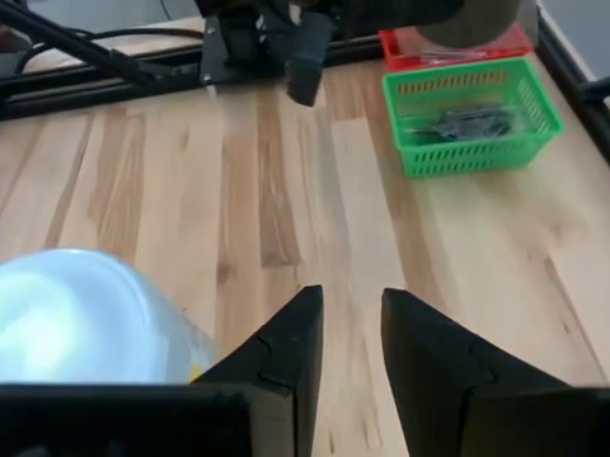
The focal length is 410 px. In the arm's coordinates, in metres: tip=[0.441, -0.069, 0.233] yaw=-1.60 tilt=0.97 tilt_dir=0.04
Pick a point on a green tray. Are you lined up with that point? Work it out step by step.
Green tray: pixel (473, 121)
Spot straight below the gripper: (363, 439)
Offset right in the image ≈ 0.123 m
Offset up in the image ≈ 0.264 m
Image right, in the arm's axes = (cos(yaw), sin(yaw)) = (cos(-1.60), sin(-1.60)) = (-0.029, -1.000)
Image up, in the arm's axes = (-sin(yaw), cos(yaw)) = (1.000, -0.029)
Move = offset right × image right + offset up × image up = 0.123 × (-0.029, -1.000) + 0.264 × (1.000, -0.029) = (0.260, -0.131) m
New position = tip + move = (0.441, -0.069) + (0.260, -0.131) = (0.701, -0.200) m
Length of the move = √(0.260² + (-0.131)²) = 0.291 m
Lined up (within 0.02 m)? 0.291 ≥ 0.02, so no
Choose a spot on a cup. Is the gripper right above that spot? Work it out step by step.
Cup: pixel (46, 331)
Spot straight below the gripper: (363, 439)
Offset right in the image ≈ -0.113 m
Offset up in the image ≈ 0.008 m
Image right, in the arm's axes = (cos(yaw), sin(yaw)) = (cos(-1.60), sin(-1.60)) = (-0.029, -1.000)
Image up, in the arm's axes = (-sin(yaw), cos(yaw)) = (1.000, -0.029)
Move = offset right × image right + offset up × image up = -0.113 × (-0.029, -1.000) + 0.008 × (1.000, -0.029) = (0.011, 0.113) m
New position = tip + move = (0.441, -0.069) + (0.011, 0.113) = (0.452, 0.044) m
Length of the move = √(0.011² + 0.113²) = 0.114 m
Lined up (within 0.02 m)? 0.114 ≥ 0.02, so no
